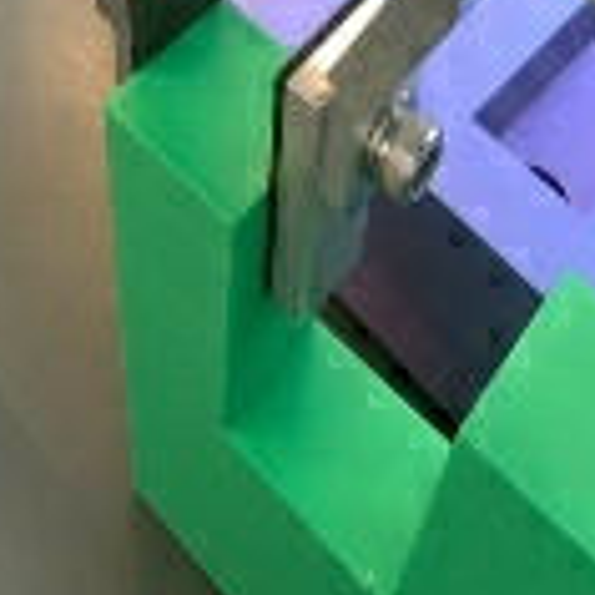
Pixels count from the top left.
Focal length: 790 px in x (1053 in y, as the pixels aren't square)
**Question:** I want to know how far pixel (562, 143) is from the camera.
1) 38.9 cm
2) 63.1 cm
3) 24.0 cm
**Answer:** 3

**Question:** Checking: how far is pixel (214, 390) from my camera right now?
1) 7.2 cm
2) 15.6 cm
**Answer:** 2

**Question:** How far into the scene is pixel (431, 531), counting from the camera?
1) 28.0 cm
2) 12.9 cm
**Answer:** 2

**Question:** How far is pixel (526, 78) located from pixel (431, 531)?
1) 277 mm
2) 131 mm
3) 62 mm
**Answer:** 2

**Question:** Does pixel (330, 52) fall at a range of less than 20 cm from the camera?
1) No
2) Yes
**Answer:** 2

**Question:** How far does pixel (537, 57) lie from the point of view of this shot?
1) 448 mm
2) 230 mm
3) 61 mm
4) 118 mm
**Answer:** 2

